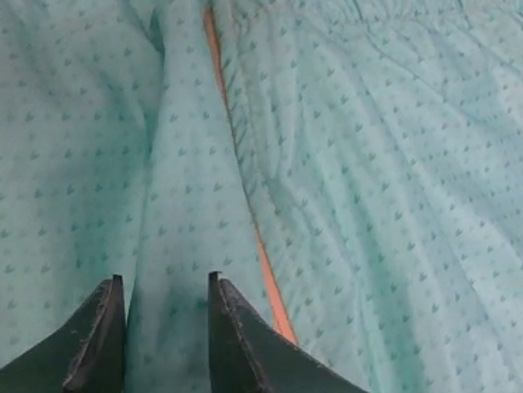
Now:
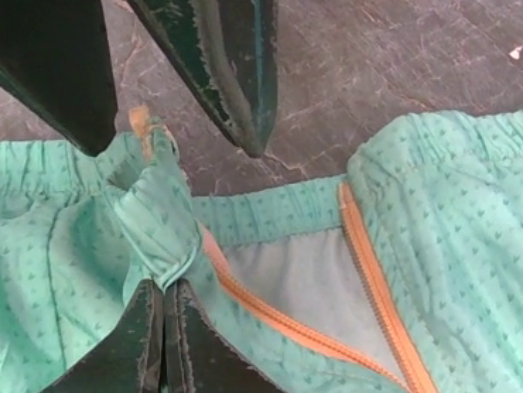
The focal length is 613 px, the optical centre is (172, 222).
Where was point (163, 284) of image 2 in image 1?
moved
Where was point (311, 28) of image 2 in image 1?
out of view
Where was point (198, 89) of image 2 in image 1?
moved
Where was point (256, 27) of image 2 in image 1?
moved
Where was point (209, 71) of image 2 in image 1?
moved
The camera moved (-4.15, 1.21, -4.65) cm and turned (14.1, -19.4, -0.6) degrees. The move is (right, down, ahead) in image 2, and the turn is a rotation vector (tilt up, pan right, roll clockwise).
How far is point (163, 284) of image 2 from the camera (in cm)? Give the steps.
Match in image 1: it moved, so can't triangulate
Estimated depth: about 14.0 cm
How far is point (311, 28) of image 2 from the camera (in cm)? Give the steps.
Match in image 1: out of view, so can't triangulate
Estimated depth: about 27.6 cm
